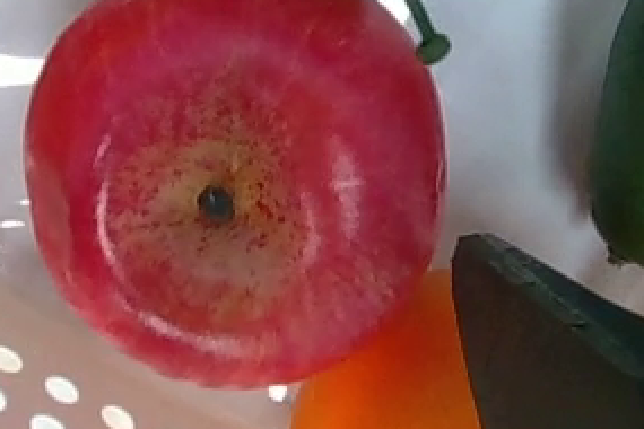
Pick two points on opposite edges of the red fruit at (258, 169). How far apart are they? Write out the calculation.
Actual span ~ 7.2 cm
Edges: (28, 169), (444, 169)
Span in pixels = 444 - 28 = 416 px
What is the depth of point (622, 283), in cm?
22.1
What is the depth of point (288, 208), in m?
0.141
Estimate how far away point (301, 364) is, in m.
0.149
